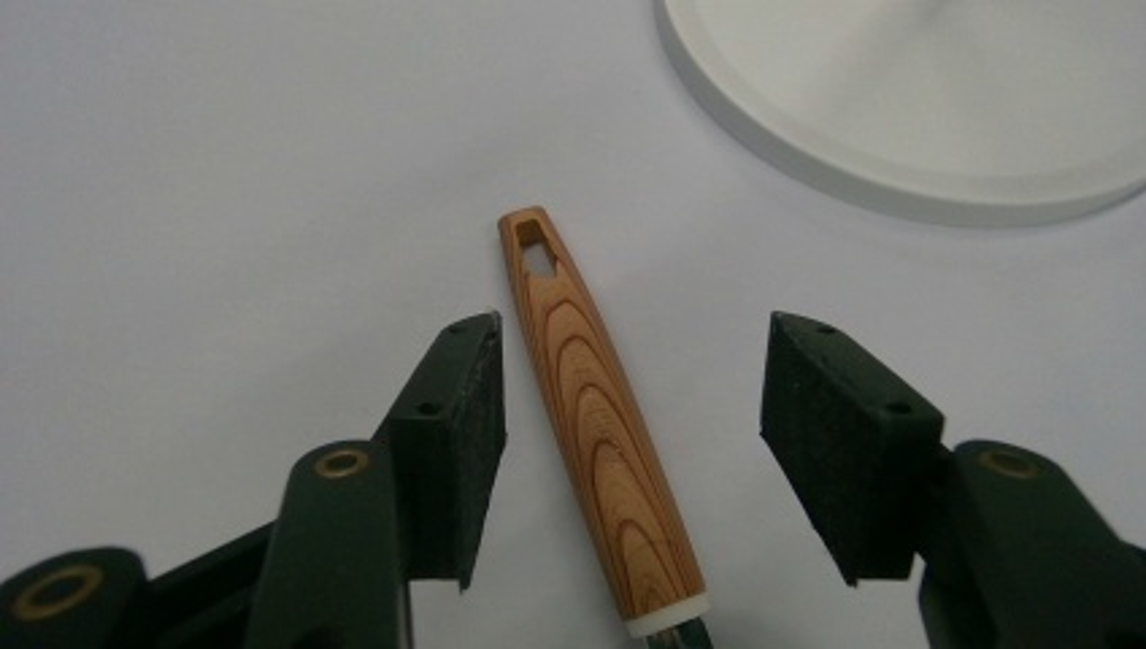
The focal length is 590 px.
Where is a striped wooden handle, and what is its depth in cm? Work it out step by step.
Position in the image: (587, 417)
Endpoints: (557, 440), (638, 409)
Size in the image = √((638 - 557)² + (440 - 409)²) = 87 px
Actual size ≈ 2.2 cm
Depth = focal length × actual size / size in the image = 590 × 2.2 / 87 = 14.9 cm
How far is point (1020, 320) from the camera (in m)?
0.178
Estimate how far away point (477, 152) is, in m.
0.205
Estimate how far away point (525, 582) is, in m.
0.149
